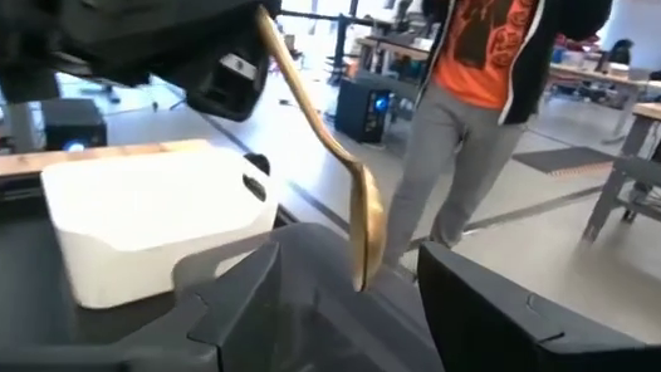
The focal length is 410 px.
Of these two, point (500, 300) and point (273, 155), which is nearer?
point (500, 300)

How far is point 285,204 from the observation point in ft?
7.553

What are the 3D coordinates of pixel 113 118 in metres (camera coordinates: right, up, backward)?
(-1.694, 0.525, -3.143)

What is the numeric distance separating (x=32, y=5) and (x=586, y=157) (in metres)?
4.600

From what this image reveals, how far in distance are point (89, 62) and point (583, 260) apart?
8.398ft

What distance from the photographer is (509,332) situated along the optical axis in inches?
2.66

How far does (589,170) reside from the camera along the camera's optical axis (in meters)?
3.652

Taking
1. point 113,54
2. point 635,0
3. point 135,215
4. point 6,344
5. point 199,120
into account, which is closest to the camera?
point 113,54

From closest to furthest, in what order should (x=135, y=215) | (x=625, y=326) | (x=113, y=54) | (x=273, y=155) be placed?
(x=113, y=54)
(x=135, y=215)
(x=625, y=326)
(x=273, y=155)

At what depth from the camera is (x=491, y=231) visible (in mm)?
2374

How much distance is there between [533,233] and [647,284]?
0.583m

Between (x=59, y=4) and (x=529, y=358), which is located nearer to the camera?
(x=529, y=358)

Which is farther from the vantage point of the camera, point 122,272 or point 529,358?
point 122,272

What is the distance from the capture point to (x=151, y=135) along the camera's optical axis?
294.8 centimetres

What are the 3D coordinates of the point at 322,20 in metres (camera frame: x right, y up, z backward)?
(-0.096, 1.865, -4.636)

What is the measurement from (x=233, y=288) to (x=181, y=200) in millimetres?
403

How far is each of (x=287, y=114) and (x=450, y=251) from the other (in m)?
3.909

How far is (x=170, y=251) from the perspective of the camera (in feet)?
1.131

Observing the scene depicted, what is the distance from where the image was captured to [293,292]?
0.369m

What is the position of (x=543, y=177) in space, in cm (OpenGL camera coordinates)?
(170.2, 6.5, -329.6)

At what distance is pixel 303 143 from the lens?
3280 mm

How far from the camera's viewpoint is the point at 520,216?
2.610 m

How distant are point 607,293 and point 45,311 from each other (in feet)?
7.528
